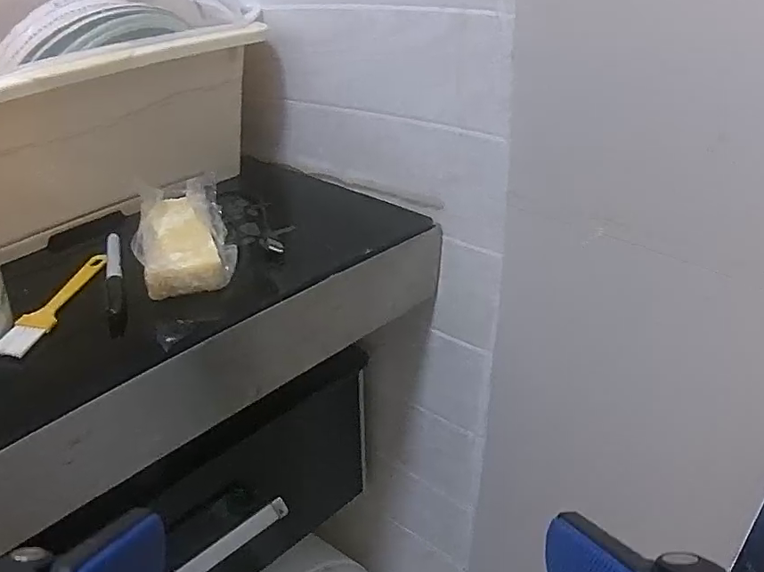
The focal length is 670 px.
Question: What's the actual width across the bagged yellow sponge? Measure in cm.
Answer: 6.9

Question: what's the real distance the bagged yellow sponge at (x=182, y=245) to the silver bar handle at (x=226, y=544)
Measure in cm.
Answer: 27.7

Question: distance from camera to the black marker? Measure in cm.
Answer: 44.9

